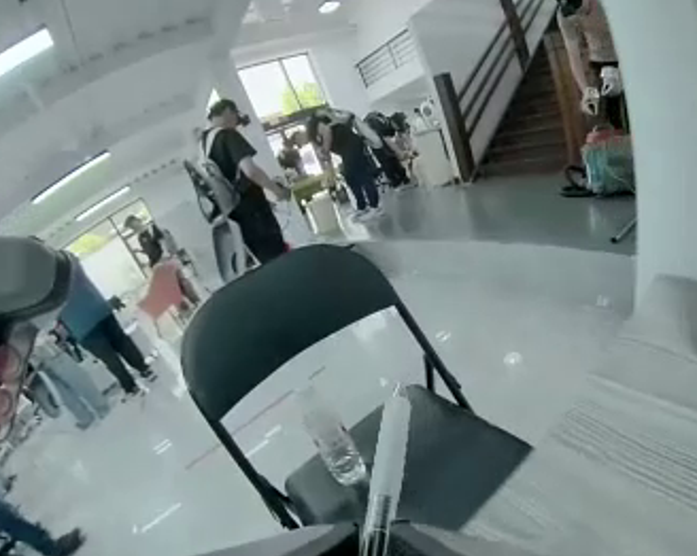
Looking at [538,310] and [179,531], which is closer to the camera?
[179,531]

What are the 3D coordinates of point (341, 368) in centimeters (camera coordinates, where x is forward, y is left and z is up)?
(182.2, 4.8, -52.4)

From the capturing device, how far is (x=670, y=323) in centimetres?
18.7

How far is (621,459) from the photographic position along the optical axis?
0.390ft

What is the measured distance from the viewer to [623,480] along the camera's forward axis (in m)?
0.108

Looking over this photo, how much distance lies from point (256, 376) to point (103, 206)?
4.483 meters

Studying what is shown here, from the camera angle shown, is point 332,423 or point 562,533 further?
point 332,423

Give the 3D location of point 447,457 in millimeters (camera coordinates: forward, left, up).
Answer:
(482, -173, -310)

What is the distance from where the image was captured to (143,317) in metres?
3.667

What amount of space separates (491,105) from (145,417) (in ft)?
16.996

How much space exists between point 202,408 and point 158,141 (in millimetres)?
4442

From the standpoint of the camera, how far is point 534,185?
2745 mm

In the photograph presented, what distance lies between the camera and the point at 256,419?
1.660 m

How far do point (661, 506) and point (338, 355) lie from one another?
1.937 m

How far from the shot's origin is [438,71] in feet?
11.956

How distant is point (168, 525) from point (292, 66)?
455.6 centimetres

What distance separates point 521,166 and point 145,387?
4.588 m

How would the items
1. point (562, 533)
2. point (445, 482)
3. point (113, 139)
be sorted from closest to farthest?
point (562, 533)
point (445, 482)
point (113, 139)

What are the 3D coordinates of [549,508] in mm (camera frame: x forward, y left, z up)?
(115, -102, -111)

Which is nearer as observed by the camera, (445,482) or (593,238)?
(445,482)

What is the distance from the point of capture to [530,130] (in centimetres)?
351.3

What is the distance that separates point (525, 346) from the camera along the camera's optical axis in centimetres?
130.2

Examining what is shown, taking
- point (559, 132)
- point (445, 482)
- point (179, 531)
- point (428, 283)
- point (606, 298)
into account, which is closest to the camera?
point (445, 482)
